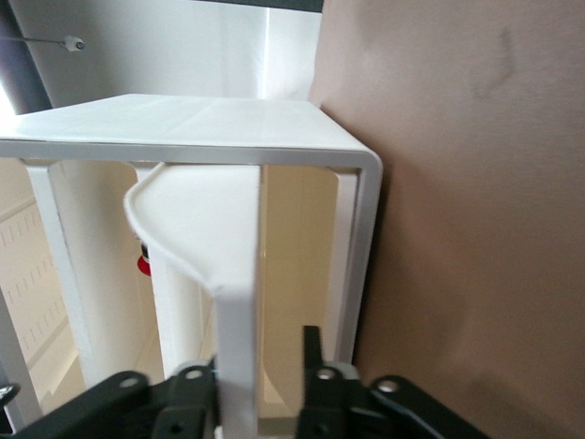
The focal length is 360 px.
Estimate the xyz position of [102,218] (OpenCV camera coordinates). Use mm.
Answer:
(-160, -1, 306)

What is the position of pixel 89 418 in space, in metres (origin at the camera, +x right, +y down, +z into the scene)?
(-0.053, 0.052, 0.095)

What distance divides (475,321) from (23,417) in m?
0.36

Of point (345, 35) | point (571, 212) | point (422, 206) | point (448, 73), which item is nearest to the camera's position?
point (571, 212)

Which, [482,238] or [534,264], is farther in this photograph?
[482,238]

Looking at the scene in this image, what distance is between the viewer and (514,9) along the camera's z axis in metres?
0.13

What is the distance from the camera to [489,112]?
0.454 ft

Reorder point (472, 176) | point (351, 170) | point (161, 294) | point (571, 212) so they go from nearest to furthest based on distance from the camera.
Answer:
point (571, 212) → point (472, 176) → point (351, 170) → point (161, 294)

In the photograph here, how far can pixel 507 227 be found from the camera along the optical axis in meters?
0.12

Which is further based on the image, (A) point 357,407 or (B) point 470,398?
(B) point 470,398

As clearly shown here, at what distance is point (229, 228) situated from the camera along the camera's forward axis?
14.9 centimetres

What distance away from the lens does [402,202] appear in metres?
0.22

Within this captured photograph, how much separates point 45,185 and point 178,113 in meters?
0.16

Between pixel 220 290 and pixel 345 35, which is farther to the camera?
pixel 345 35

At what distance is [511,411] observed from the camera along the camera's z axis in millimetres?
117

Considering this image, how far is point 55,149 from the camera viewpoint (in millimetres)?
225

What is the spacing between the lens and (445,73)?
0.571 feet

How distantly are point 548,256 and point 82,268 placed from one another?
0.29 metres

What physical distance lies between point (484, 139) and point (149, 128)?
22.6cm

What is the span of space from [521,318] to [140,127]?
266 mm

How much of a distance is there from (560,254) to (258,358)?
0.10 meters

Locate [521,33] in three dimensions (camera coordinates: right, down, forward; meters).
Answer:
(0.078, -0.064, 0.122)

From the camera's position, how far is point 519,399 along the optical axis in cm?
11.4
